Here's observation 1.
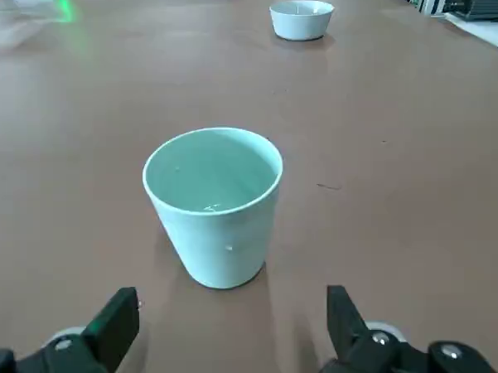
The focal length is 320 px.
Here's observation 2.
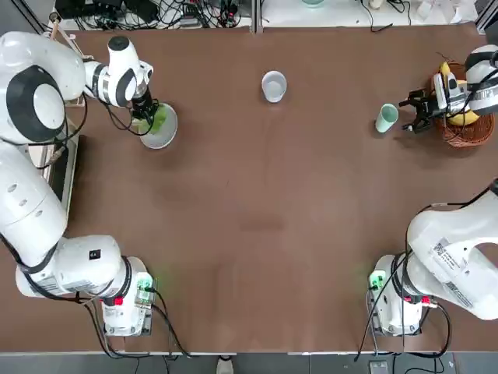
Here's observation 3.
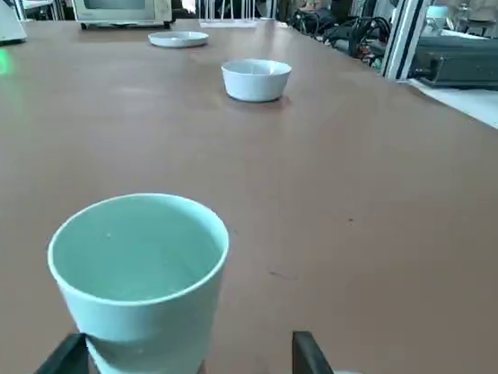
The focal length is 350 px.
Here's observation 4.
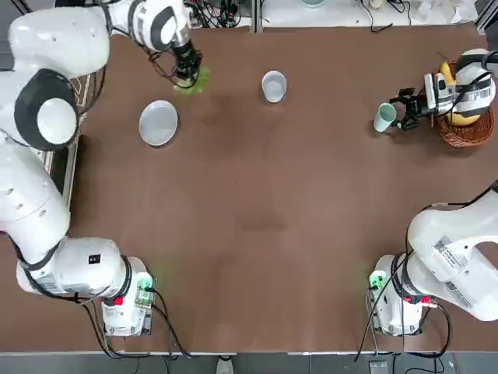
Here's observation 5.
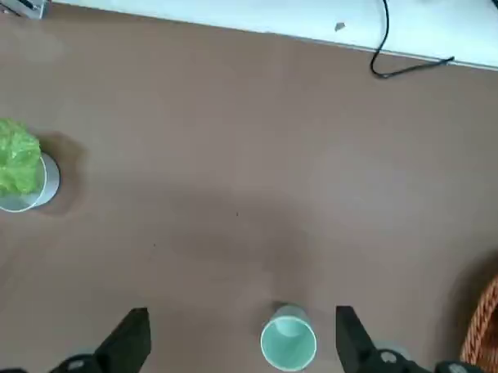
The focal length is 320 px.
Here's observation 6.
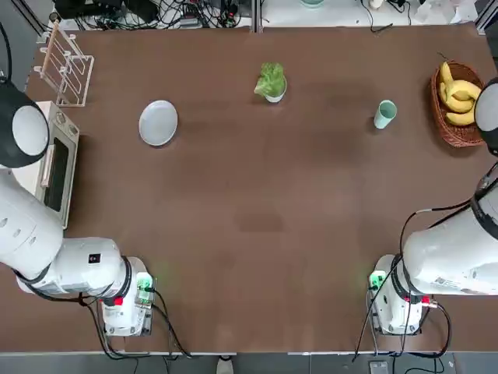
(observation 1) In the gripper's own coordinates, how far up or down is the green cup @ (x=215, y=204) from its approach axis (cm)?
2.3 centimeters up

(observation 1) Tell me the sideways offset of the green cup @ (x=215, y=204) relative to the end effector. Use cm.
2.0 centimeters left

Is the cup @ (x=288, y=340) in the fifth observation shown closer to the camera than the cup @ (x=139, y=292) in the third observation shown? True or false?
False

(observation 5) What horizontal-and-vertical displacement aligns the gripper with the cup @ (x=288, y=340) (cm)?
4.8 centimeters right and 21.7 centimeters down

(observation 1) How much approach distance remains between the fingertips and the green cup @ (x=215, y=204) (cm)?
8.8 centimeters

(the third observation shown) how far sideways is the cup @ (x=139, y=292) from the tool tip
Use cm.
3.3 centimeters left

